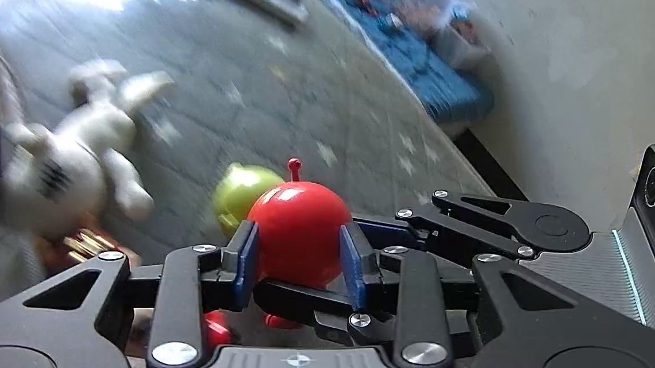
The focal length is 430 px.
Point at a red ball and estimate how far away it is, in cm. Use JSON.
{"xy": [298, 218], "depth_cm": 16.5}
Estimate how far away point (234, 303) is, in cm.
10.3
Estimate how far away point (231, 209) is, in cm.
23.6
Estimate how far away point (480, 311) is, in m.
0.081
